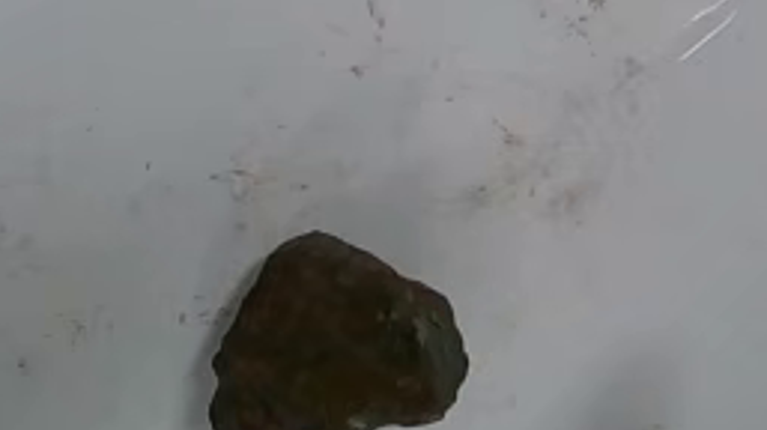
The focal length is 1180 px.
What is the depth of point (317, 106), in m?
0.133
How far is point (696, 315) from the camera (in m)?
0.152
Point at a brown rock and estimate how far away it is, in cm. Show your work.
Pixel: (341, 350)
Edges: (236, 314), (430, 420)
Apparent size = √((430 − 236)² + (420 − 314)²) = 221 px
Actual size ≈ 2.5 cm
Distance from the camera = focal length × actual size / apparent size = 1180 × 2.5 / 221 = 13.3 cm
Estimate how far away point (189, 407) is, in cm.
14.0
